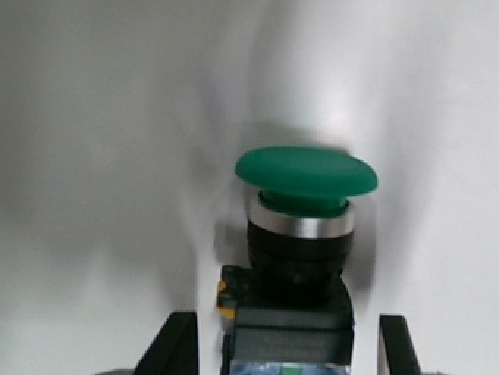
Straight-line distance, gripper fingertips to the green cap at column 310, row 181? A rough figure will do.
5 cm

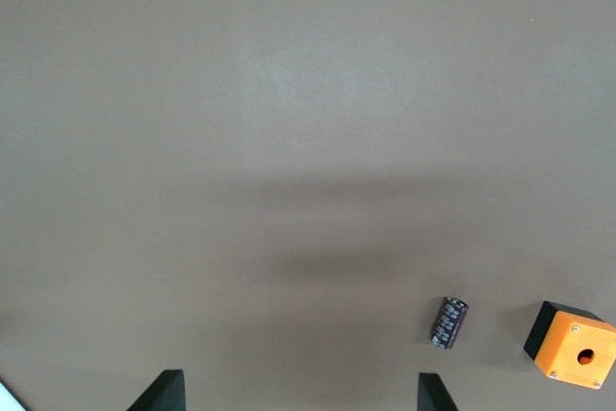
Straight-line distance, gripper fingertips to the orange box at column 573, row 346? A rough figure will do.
44 cm

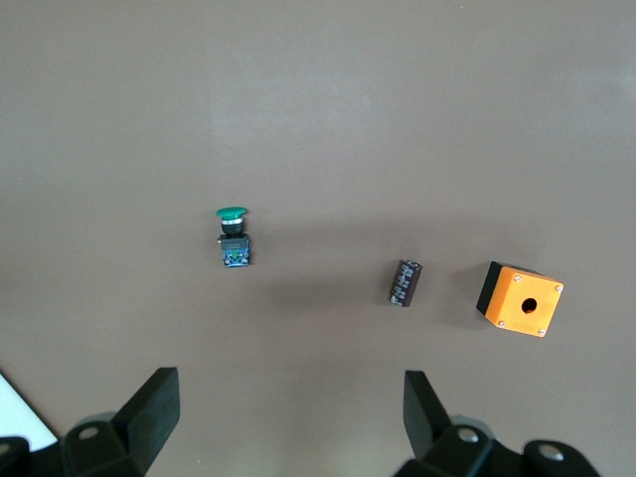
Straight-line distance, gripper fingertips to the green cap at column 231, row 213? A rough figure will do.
37 cm

